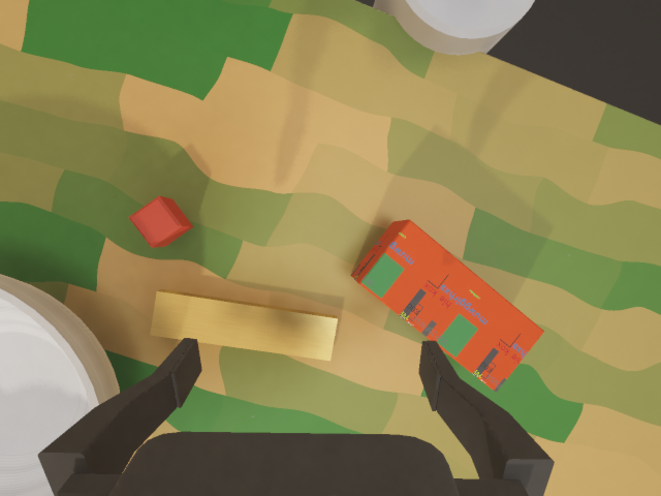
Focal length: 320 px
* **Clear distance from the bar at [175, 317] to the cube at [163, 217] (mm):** 26 mm
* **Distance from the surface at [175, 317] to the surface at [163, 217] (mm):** 60 mm
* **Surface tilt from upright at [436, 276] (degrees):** 90 deg
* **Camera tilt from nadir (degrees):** 5 deg
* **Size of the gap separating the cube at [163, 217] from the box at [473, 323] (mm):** 100 mm
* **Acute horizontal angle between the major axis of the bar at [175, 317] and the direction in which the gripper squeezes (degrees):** 9 deg
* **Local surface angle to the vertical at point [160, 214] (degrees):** 89 deg
